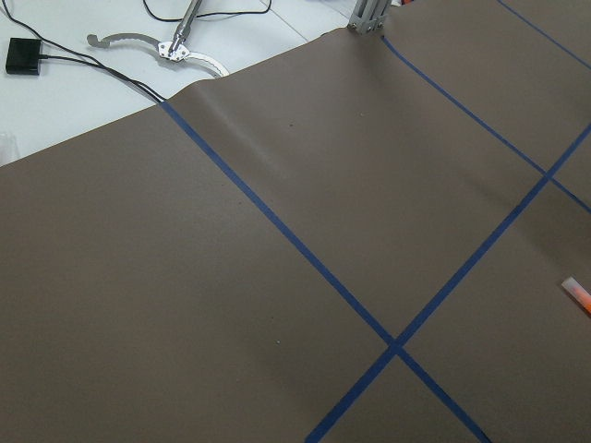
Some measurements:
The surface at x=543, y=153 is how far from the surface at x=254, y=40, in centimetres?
about 54.8 cm
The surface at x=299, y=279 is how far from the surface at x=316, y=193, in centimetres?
about 11.9 cm
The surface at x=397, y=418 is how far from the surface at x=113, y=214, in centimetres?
about 34.7 cm
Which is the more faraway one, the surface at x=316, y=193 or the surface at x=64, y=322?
the surface at x=316, y=193
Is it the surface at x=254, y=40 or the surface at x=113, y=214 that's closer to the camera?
the surface at x=113, y=214
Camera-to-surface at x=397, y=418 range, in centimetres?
about 40.6 cm
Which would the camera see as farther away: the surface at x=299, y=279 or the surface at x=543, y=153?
the surface at x=543, y=153
